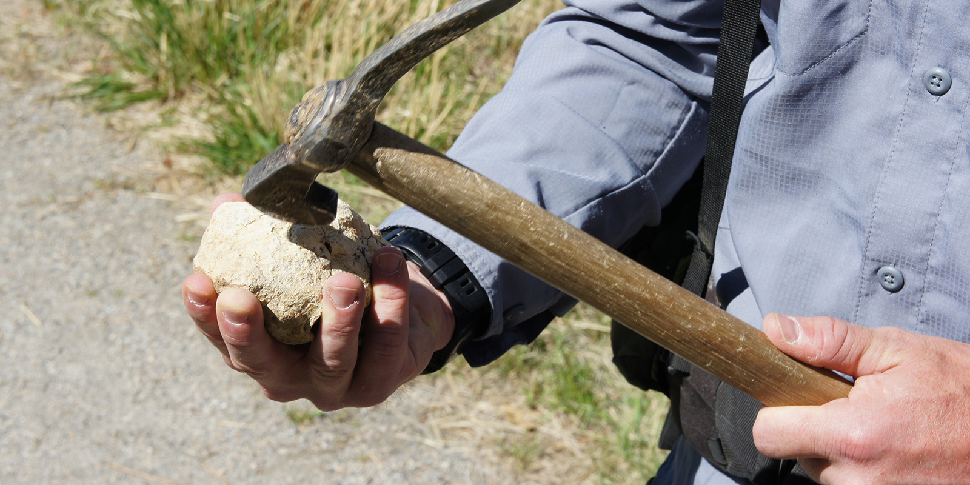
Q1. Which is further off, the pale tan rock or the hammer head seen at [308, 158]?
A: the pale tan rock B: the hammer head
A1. A

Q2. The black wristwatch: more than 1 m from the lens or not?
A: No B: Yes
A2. A

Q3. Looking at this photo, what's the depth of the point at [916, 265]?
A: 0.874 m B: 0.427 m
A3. B

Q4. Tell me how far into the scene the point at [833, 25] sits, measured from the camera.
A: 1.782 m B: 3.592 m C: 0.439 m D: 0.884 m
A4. C

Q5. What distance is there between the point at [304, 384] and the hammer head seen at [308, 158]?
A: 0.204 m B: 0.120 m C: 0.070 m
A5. B

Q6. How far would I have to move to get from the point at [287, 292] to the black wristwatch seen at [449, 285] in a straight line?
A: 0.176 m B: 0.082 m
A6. B

